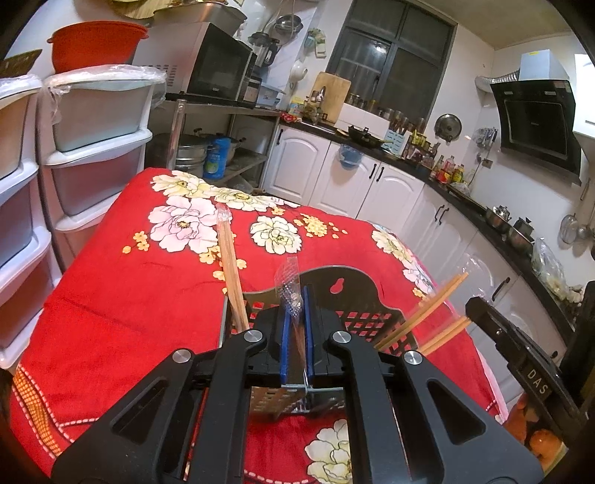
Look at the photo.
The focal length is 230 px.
**Question:** If I'm looking through this camera, how far away is the holder @ (337, 287)? Measure in cm. Roughly is fine. If something is missing from the image, reply "none".
**Answer:** Approx. 18 centimetres

**Question:** distance camera point (330, 267)
Measure in cm. Roughly is fine.
**Answer:** Approx. 17 centimetres

**Question:** depth of point (455, 210)
Measure in cm. Roughly is fine.
**Answer:** Approx. 111 centimetres

